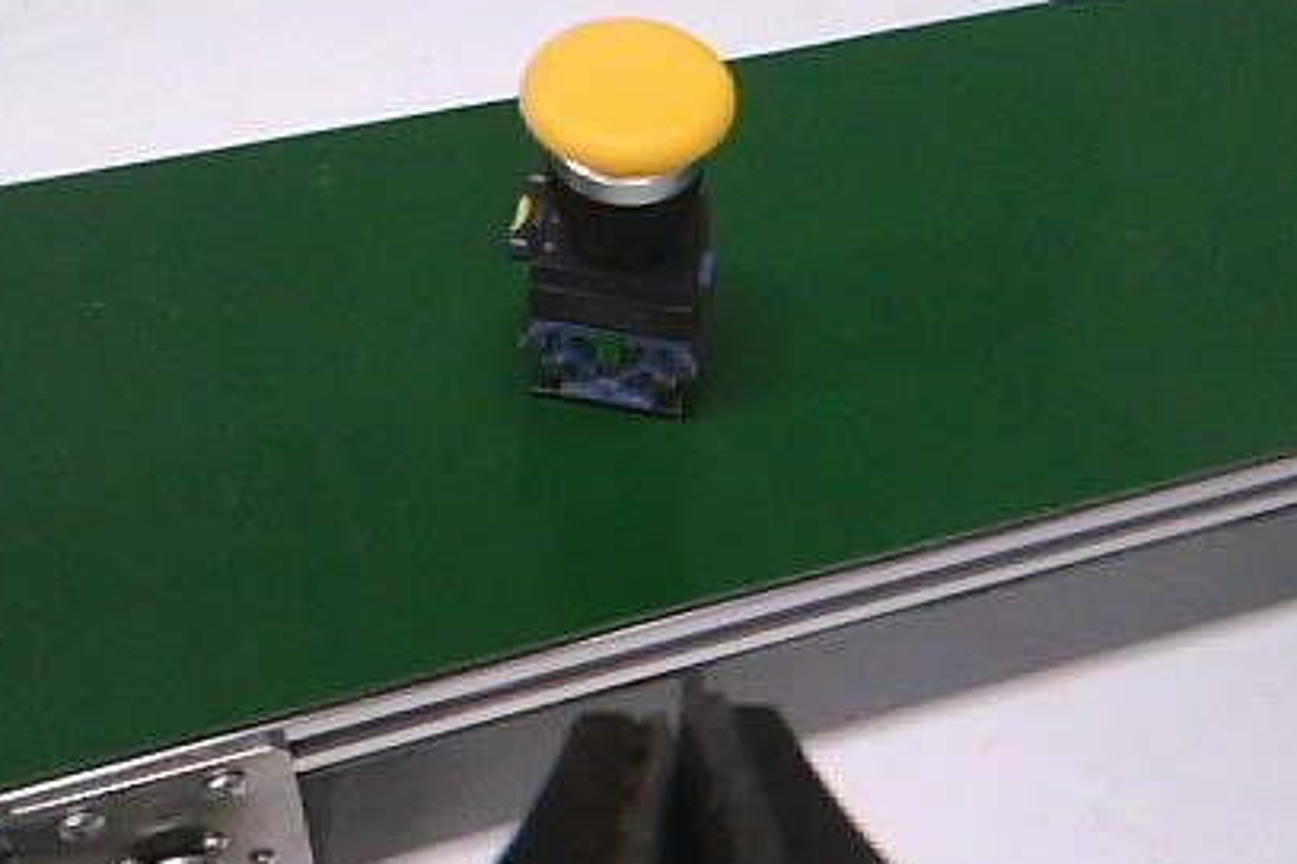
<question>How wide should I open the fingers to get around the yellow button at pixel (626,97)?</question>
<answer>Just about 3.6 centimetres.</answer>
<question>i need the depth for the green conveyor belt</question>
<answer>Depth: 30.8 centimetres.</answer>
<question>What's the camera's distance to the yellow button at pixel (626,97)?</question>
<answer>About 26.3 centimetres.</answer>
